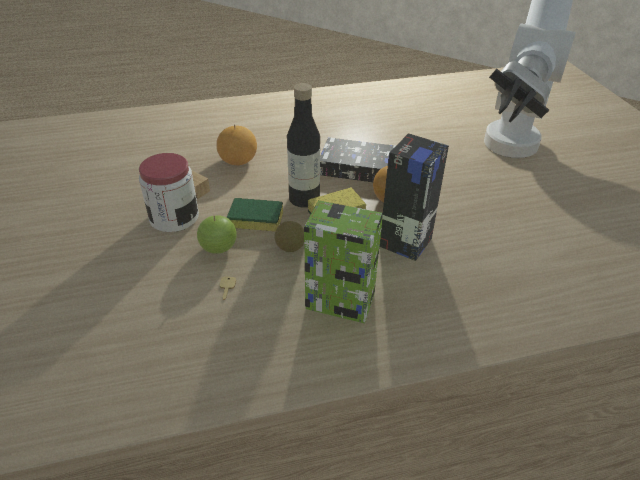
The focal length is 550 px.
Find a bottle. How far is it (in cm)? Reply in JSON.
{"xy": [303, 149], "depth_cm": 97.1}
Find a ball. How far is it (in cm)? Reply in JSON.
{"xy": [289, 236], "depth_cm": 92.3}
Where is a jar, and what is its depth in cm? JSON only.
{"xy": [168, 192], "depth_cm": 93.5}
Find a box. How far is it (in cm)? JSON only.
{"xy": [412, 195], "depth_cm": 86.7}
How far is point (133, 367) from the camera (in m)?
0.776
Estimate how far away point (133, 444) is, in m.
0.690
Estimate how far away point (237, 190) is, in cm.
109.5
